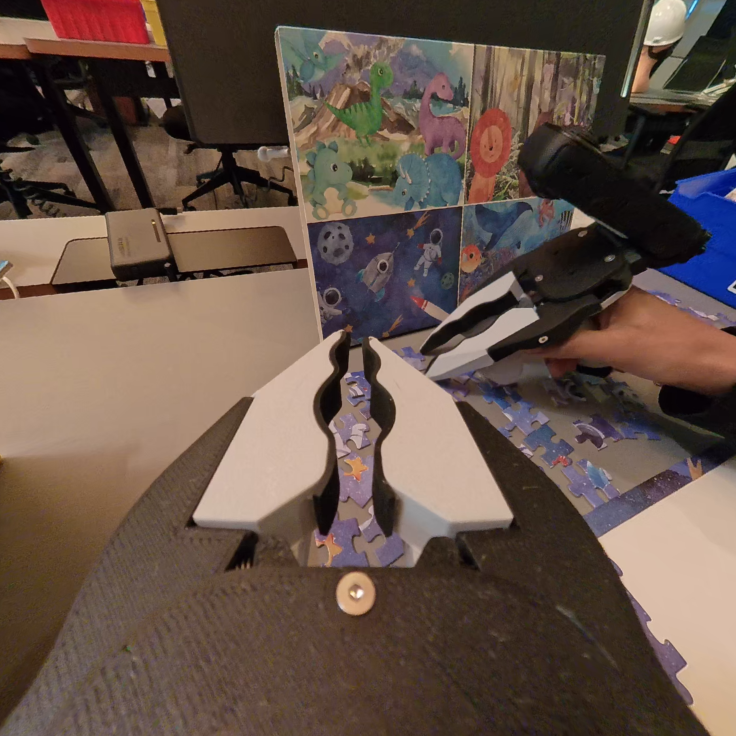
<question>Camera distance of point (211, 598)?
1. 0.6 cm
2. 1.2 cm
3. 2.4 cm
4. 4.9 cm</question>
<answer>4.</answer>
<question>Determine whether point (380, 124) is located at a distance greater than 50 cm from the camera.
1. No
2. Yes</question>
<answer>1.</answer>
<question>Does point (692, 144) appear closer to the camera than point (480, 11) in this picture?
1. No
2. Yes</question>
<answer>1.</answer>
